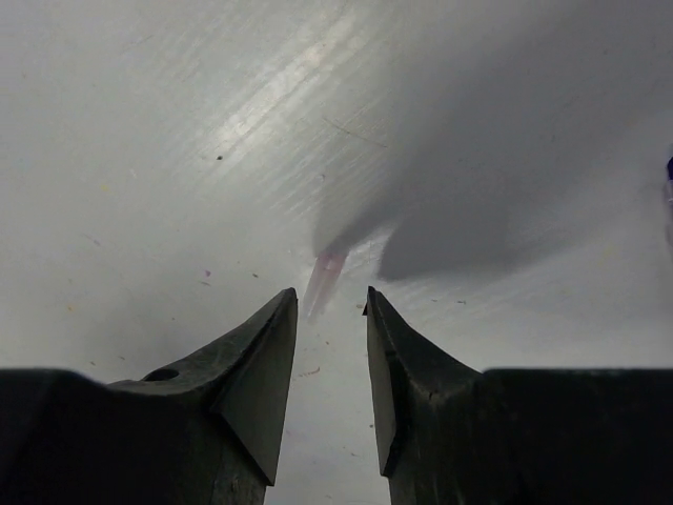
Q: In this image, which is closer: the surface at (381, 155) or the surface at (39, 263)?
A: the surface at (381, 155)
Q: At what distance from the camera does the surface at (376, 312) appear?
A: roughly 12.0 cm
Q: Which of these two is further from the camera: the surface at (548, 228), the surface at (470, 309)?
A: the surface at (470, 309)
